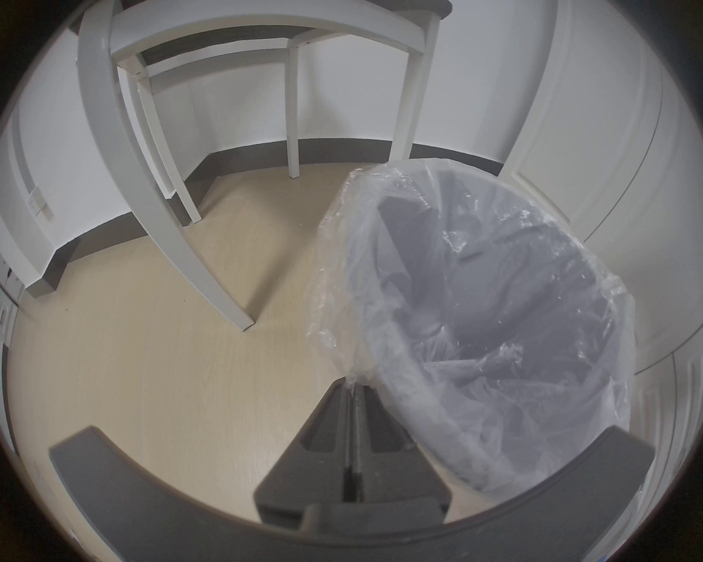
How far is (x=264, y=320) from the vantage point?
29.8cm

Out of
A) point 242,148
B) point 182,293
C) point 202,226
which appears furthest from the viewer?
point 242,148

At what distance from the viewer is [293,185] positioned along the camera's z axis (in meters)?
0.531

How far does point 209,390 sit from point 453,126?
1.064 m

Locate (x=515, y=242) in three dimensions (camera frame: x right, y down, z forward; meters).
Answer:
(0.156, -0.038, 0.142)

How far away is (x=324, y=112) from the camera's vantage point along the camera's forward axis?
0.484 metres

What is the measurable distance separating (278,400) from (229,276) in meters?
0.249

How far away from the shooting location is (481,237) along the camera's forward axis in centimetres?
15.1

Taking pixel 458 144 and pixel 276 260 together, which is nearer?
pixel 276 260

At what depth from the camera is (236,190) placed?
0.506 metres

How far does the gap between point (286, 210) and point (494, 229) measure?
456 mm

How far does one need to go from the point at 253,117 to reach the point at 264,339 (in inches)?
26.01

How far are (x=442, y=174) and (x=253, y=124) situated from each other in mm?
664

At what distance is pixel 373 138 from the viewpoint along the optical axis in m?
0.589

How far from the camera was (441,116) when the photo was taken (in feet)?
1.738

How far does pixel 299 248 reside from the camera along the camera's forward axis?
38.9cm

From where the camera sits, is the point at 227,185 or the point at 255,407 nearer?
the point at 255,407

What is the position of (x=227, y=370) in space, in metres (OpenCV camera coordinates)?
(-0.191, 0.138, 0.244)

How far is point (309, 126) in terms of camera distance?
516 millimetres

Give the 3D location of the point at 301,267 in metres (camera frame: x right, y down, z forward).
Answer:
(-0.097, -0.028, 0.363)

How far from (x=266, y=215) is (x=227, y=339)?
0.317 meters

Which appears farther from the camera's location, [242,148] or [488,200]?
[242,148]

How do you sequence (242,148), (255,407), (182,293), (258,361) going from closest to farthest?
(255,407) → (258,361) → (182,293) → (242,148)
